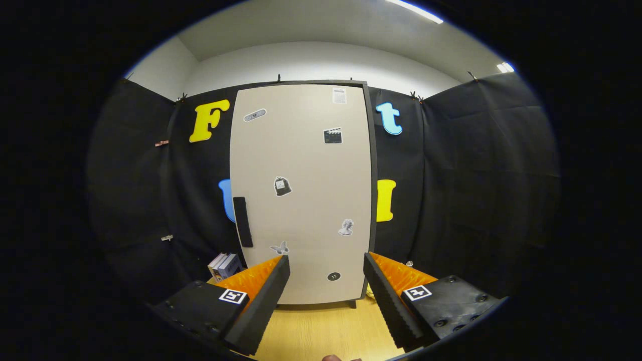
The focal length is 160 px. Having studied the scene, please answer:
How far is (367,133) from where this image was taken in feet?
1.129

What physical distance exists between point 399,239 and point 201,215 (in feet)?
4.048

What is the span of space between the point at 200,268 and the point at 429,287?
4.071ft

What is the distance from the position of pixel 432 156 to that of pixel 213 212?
134.2 cm

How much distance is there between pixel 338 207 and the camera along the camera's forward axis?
35.2 centimetres

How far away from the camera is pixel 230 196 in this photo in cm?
75.6

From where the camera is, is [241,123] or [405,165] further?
[405,165]

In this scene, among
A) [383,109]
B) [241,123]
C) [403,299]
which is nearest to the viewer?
[403,299]

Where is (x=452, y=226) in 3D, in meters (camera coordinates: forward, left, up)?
(0.683, -0.707, -0.253)

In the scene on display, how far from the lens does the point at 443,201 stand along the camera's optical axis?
2.550 ft

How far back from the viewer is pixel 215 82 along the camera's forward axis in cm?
72.8

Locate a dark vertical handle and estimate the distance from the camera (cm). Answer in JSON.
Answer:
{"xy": [242, 221], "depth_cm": 32.2}

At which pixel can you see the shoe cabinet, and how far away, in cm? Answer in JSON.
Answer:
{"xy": [367, 200], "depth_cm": 35.8}

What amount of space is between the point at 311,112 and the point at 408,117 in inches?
33.84

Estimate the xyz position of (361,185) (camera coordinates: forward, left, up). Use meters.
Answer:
(0.353, -0.080, 0.003)

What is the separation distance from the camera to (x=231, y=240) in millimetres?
768

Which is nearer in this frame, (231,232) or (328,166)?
(328,166)

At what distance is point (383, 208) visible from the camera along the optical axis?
920 millimetres

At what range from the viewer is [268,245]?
0.339m
